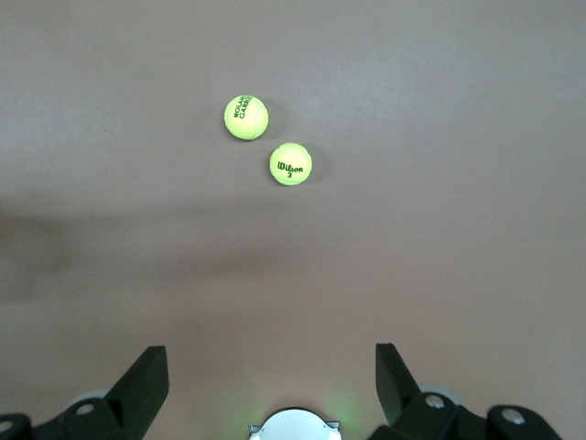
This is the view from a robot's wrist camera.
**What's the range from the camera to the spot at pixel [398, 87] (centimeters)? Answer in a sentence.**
It's about 58.0 cm away.

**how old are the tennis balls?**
Can't tell their age from a photo.

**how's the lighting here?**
Soft and somewhat dim, with faint shadows.

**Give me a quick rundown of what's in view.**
Two yellow-green tennis balls with dark printing sit close together on a plain, smooth greyish surface. Two black gripper fingers poke in from the bottom corners, with a white rounded part between them at the bottom edge.

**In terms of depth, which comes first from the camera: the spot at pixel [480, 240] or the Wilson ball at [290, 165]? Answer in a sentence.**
I'd say the Wilson ball at [290, 165].

